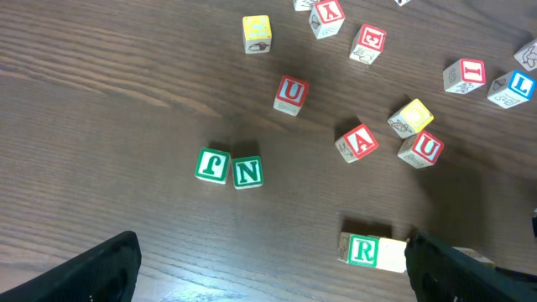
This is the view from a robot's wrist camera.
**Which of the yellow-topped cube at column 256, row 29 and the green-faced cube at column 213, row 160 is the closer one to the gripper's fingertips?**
the green-faced cube

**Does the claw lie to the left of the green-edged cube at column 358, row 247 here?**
yes

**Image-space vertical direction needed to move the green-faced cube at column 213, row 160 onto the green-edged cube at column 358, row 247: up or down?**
down

